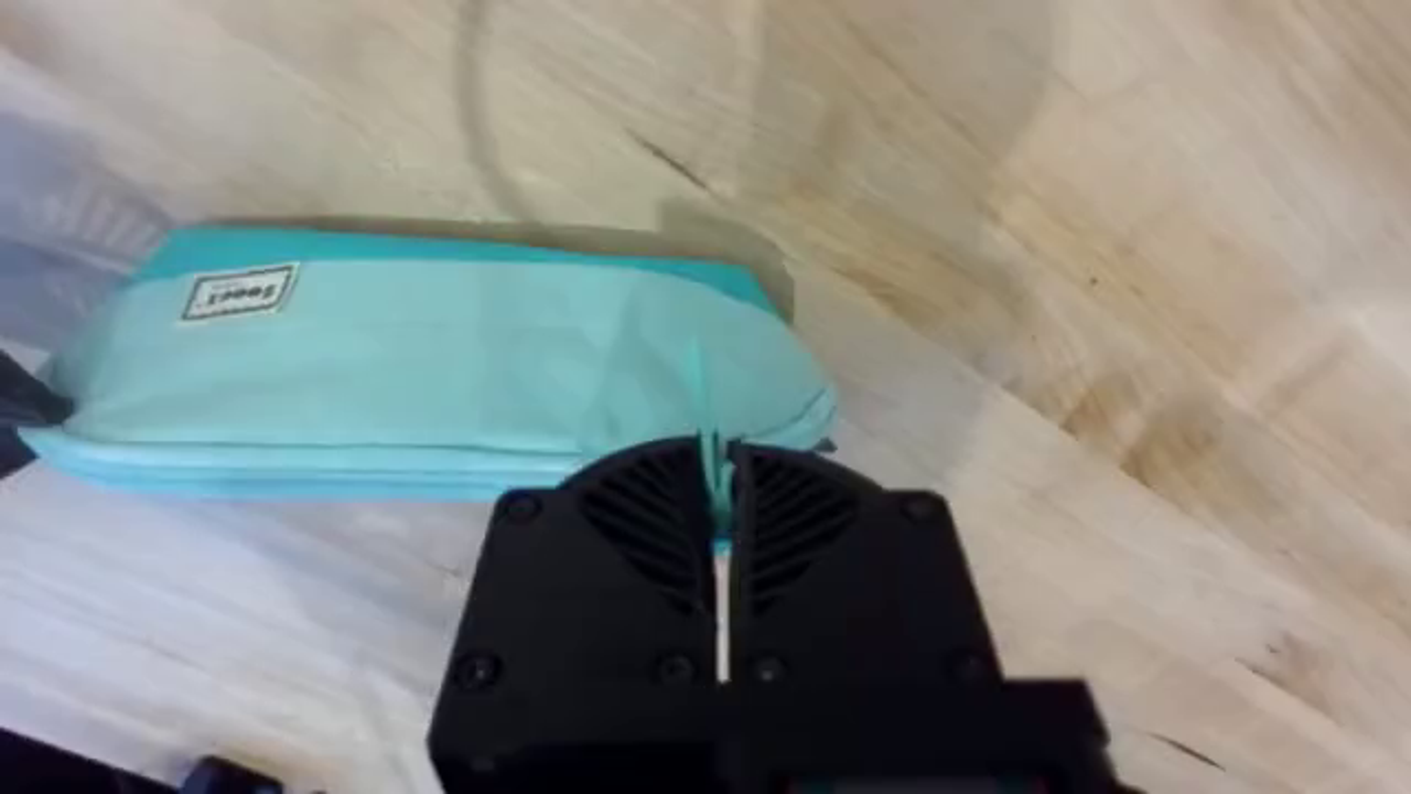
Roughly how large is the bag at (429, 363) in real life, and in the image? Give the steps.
True size ≈ 22.4 cm
Edge pixels: (57, 359), (819, 369)
Size in the image = √((819 − 57)² + (369 − 359)²) = 762 px
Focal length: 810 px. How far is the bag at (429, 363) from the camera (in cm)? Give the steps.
Distance = focal length × true size / size in the image = 810 × 22.4 / 762 = 23.8 cm
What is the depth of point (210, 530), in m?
0.35
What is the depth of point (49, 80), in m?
0.25
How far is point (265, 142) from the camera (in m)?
0.26
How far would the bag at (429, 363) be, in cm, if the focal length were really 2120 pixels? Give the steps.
Distance = focal length × true size / size in the image = 2120 × 22.4 / 762 = 62.3 cm
